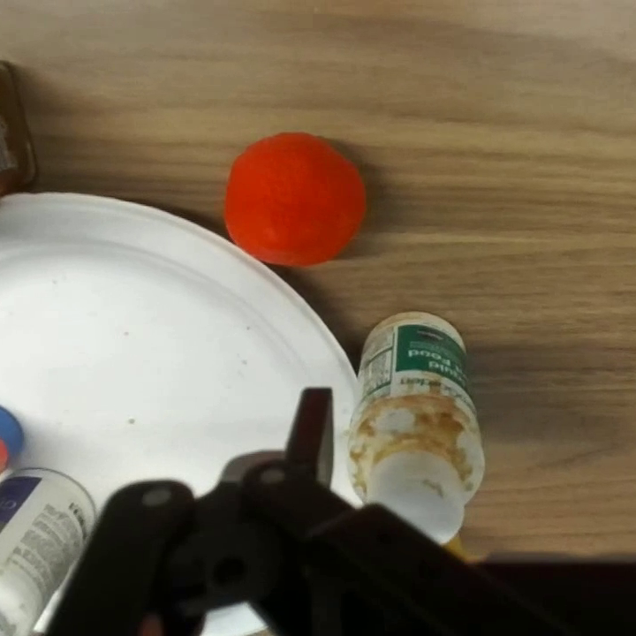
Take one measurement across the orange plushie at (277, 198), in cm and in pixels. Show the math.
True size: about 4.4 cm
Edge pixels: (225, 195), (365, 203)
Size in pixels = sqrt((365 - 225)^2 + (203 - 195)^2) = 140 px
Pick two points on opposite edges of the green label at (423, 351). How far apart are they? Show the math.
True size: about 2.6 cm
Edge pixels: (396, 344), (464, 363)
Size in pixels = sqrt((464 - 396)^2 + (363 - 344)^2) = 71 px
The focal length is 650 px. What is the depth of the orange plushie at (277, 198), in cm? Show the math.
Distance from the camera = focal length * true size / size in pixels = 650 * 4.4 / 140 = 20.4 cm
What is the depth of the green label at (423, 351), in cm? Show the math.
Distance from the camera = focal length * true size / size in pixels = 650 * 2.6 / 71 = 23.8 cm
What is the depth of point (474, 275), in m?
0.25
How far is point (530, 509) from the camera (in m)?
0.29
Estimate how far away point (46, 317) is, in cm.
25.7
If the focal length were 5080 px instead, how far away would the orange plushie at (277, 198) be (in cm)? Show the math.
Distance from the camera = focal length * true size / size in pixels = 5080 * 4.4 / 140 = 159.7 cm
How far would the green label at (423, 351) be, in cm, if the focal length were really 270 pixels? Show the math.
Distance from the camera = focal length * true size / size in pixels = 270 * 2.6 / 71 = 9.9 cm
